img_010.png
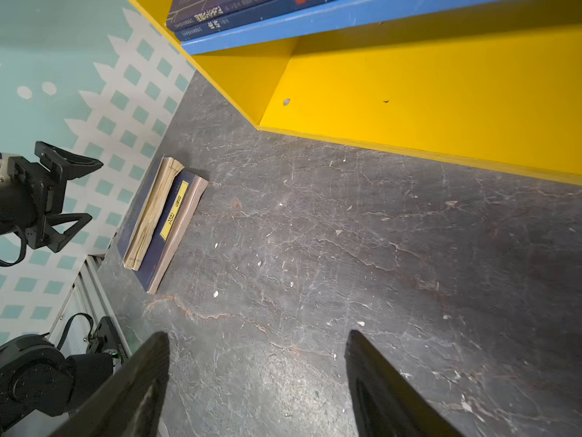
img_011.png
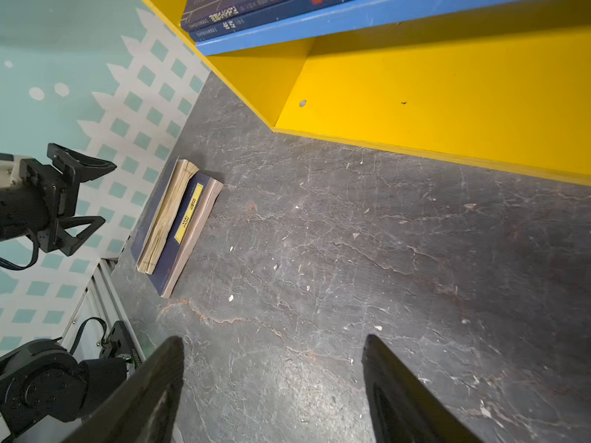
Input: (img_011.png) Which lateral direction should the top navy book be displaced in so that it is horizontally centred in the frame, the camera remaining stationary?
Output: Right
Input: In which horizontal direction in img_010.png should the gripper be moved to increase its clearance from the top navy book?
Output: Right
